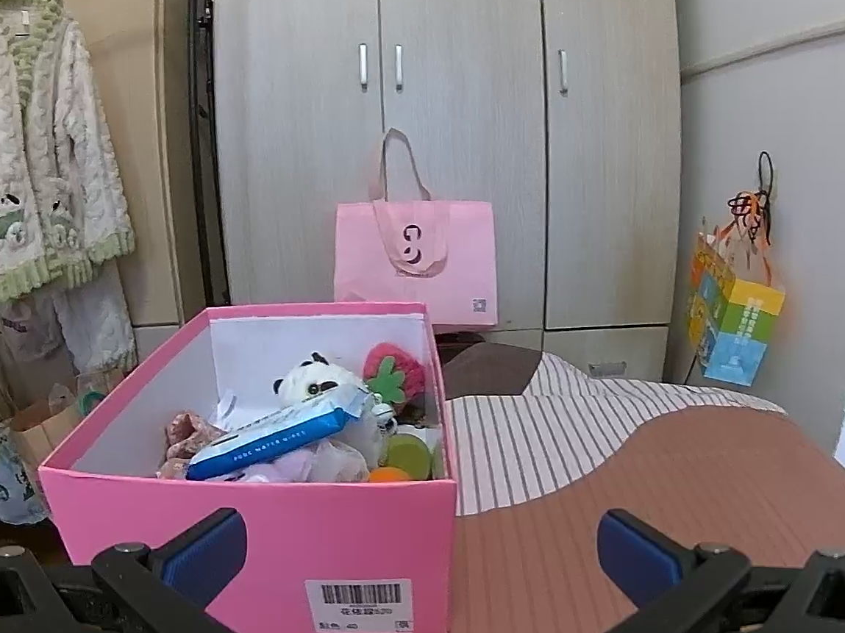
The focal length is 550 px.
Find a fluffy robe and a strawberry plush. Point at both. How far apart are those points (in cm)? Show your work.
Fluffy robe: at (6, 153), depth ≈ 73.0 cm
Strawberry plush: at (394, 371), depth ≈ 45.6 cm
Offset across the image ≈ 84.0 cm
Depth offset = 73.0 - 45.6 = 27.4 cm
Total distance = sqrt(offset across the image^2 + depth offset^2) = sqrt(84.0^2 + 27.4^2) = 88.4 cm
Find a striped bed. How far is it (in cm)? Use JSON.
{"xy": [668, 491], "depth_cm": 39.2}
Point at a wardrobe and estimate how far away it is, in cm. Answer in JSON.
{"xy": [448, 116], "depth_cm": 104.0}
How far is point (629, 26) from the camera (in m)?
0.979
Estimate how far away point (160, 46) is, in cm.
100.4
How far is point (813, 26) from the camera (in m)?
0.572
